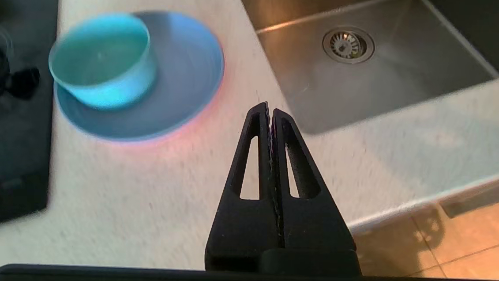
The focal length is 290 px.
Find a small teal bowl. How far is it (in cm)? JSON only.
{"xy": [102, 61], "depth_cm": 36.5}
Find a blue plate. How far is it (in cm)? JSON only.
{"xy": [186, 48], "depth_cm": 38.6}
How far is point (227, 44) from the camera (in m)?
0.400
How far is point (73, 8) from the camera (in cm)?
46.2
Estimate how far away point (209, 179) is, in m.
0.308
